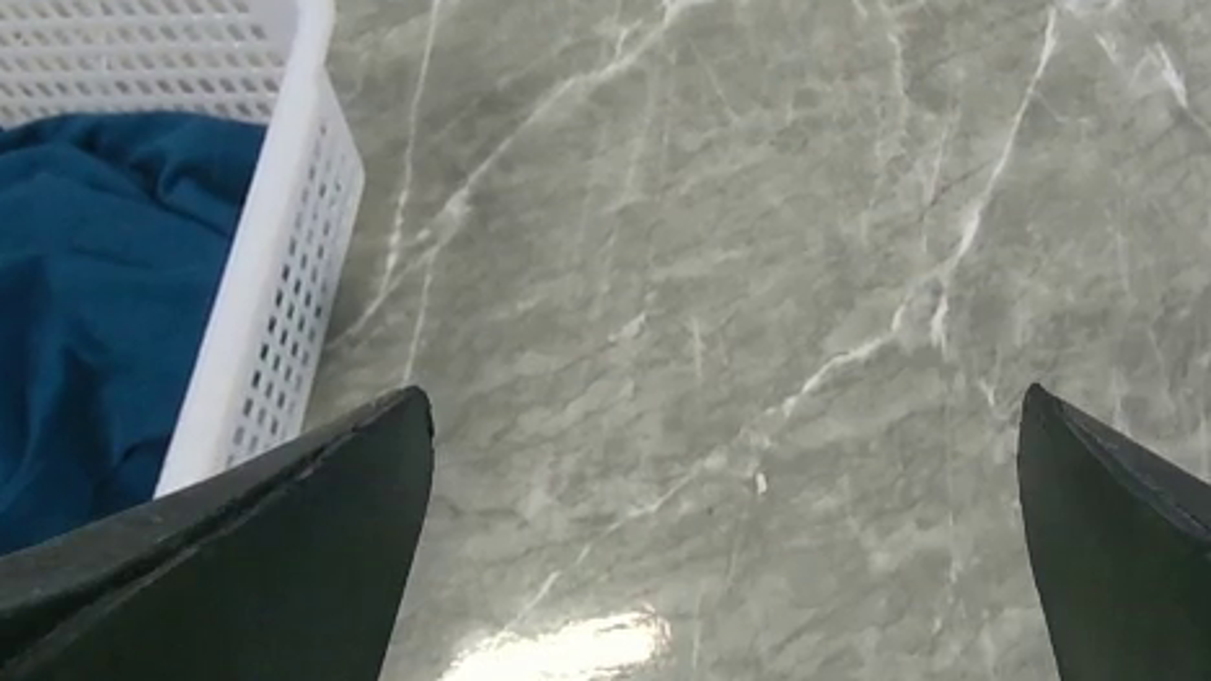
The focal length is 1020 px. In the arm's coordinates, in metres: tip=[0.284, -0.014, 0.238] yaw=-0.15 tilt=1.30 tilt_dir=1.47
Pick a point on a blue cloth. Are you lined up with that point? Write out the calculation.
Blue cloth: pixel (65, 234)
Going straight down, the gripper lands at: (865, 608)
Error right in the image ~ -0.312 m
Error up in the image ~ 0.142 m
Image right, in the arm's axes = (cos(yaw), sin(yaw)) = (cos(-0.15), sin(-0.15)) = (0.989, -0.149)
Image up, in the arm's axes = (-sin(yaw), cos(yaw)) = (0.149, 0.989)
Move = error right * image right + error up * image up = -0.312 * (0.989, -0.149) + 0.142 * (0.149, 0.989) = (-0.287, 0.187) m
Goal = tip + move = (0.284, -0.014) + (-0.287, 0.187) = (-0.003, 0.173) m
Length of the move = sqrt((-0.287)**2 + 0.187**2) = 0.343 m
Lined up (within 0.02 m)? 0.343 >= 0.02, so no
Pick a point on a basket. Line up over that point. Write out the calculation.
Basket: pixel (213, 32)
Going straight down, the gripper lands at: (865, 608)
Error right in the image ~ -0.248 m
Error up in the image ~ 0.218 m
Image right, in the arm's axes = (cos(yaw), sin(yaw)) = (cos(-0.15), sin(-0.15)) = (0.989, -0.149)
Image up, in the arm's axes = (-sin(yaw), cos(yaw)) = (0.149, 0.989)
Move = error right * image right + error up * image up = -0.248 * (0.989, -0.149) + 0.218 * (0.149, 0.989) = (-0.213, 0.253) m
Goal = tip + move = (0.284, -0.014) + (-0.213, 0.253) = (0.071, 0.239) m
Length of the move = sqrt((-0.213)**2 + 0.253**2) = 0.331 m
Lined up before moving (within 0.02 m)? 0.331 >= 0.02, so no
